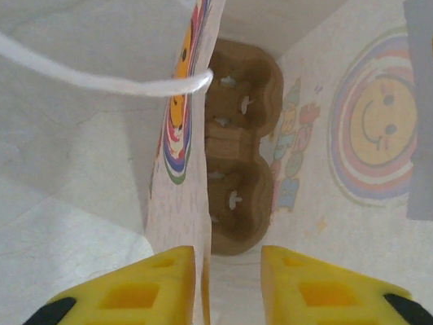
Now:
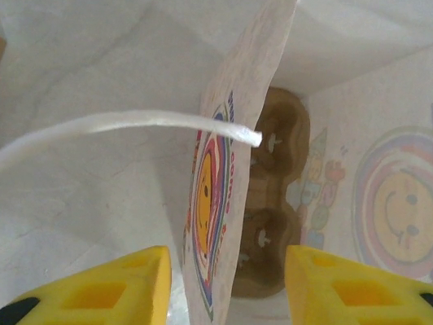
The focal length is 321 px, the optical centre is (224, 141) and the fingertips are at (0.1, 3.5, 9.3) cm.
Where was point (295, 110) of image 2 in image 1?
[268, 66]
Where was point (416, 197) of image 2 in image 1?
[392, 96]
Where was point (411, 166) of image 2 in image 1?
[386, 69]
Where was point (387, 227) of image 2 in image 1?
[364, 139]
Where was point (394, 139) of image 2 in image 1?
[368, 53]
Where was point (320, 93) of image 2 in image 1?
[293, 47]
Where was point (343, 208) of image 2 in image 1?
[318, 144]
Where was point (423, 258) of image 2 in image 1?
[403, 150]
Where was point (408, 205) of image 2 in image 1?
[385, 107]
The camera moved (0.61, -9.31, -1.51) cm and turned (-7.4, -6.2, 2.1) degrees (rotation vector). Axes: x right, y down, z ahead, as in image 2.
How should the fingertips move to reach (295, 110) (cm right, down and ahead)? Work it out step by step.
Match in image 1: (268, 66)
Lens distortion: small
Without the rotation = (268, 66) rotated by (7.4, 6.2, -2.1) degrees = (303, 16)
Shift in y = 16 - 110 = -94 px
Pixels from centre = 16 - 141 = -125 px
Depth = (focal length * move down - pixels from centre * move ahead) / shift = (321 * (-9.31) - (-125) * (-1.51)) / (-94) = (-2988.51 - 188.75) / (-94) = -3177.26 / (-94) = 33.8 cm
Right of the camera = (x - centre x) * depth / focal length = (295 - 224) * 33.8 / 321 = 7.5 cm
Down from the camera = (y - centre y) * depth / focal length = (110 - 141) * 33.8 / 321 = -3.3 cm
Offset = (right, down, depth) - fingertips = (7.5, -3.3, 33.8) - (0.1, 3.5, 9.3) = (7.4, -6.8, 24.5) cm
Between the fingers? no
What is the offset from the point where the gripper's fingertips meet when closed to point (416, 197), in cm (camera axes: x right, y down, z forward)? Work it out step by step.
Match in image 1: (392, 96)
Lens distortion: small
Without the rotation = (392, 96) rotated by (7.4, 6.2, -2.1) degrees = (442, 41)
Shift in y = 41 - 197 = -156 px
Pixels from centre = 41 - 141 = -100 px
Depth = (focal length * move down - pixels from centre * move ahead) / shift = (321 * (-9.31) - (-100) * (-1.51)) / (-156) = (-2988.51 - 151) / (-156) = -3139.51 / (-156) = 20.1 cm
Right of the camera = (x - centre x) * depth / focal length = (416 - 224) * 20.1 / 321 = 12.0 cm
Down from the camera = (y - centre y) * depth / focal length = (197 - 141) * 20.1 / 321 = 3.5 cm
Offset = (right, down, depth) - fingertips = (12.0, 3.5, 20.1) - (0.1, 3.5, 9.3) = (11.9, 0.0, 10.8) cm
Between the fingers? no
